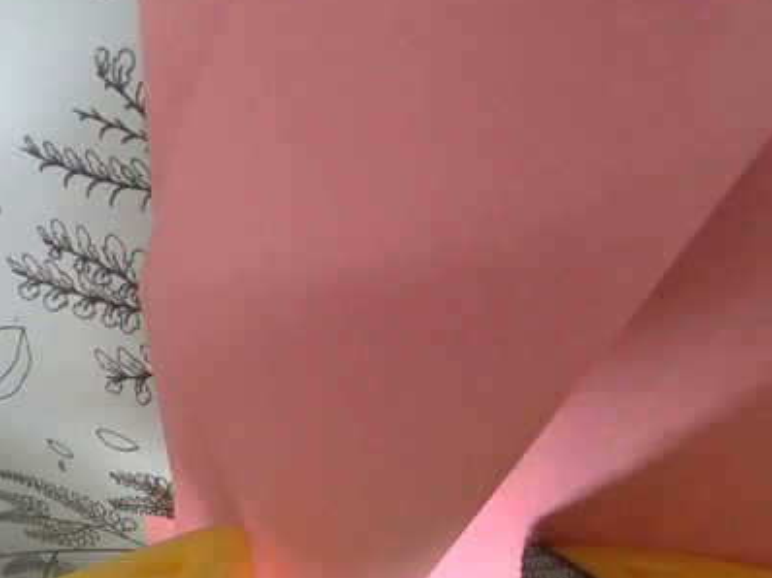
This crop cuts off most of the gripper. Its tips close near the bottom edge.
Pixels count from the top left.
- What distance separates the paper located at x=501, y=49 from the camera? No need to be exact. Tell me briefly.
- The paper located at x=501, y=49 sits 6 cm from the camera.
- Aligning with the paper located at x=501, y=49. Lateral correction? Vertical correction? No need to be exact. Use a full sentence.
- The alignment correction needed for the paper located at x=501, y=49 in the end effector's frame is 1 cm right and 6 cm up.
